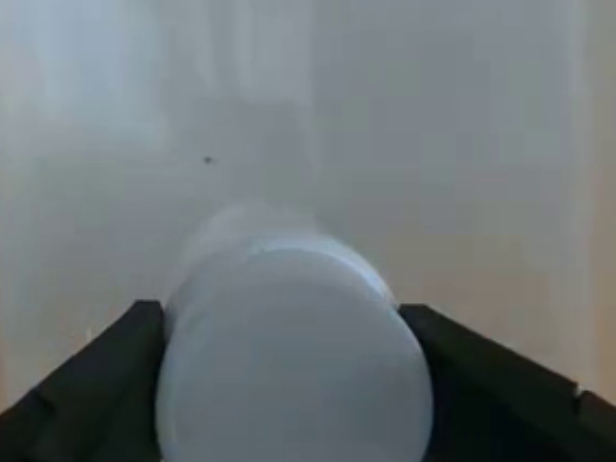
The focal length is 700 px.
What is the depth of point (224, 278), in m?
0.087
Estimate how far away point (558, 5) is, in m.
0.167
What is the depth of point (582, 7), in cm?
16.7
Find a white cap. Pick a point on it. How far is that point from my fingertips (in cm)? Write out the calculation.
Where the fingertips would meet: pixel (291, 330), depth ≈ 10.9 cm
White cap: pixel (296, 400), depth ≈ 8.4 cm
Forward = object depth - fingertip depth = 8.4 - 10.9 = -2.5 cm
Right of the fingertips ≈ -0.2 cm
Down from the fingertips ≈ 0.4 cm
Straight-line distance = √(forward² + right² + down²) = √((-2.5)² + (-0.2)² + 0.4²) = 2.5 cm
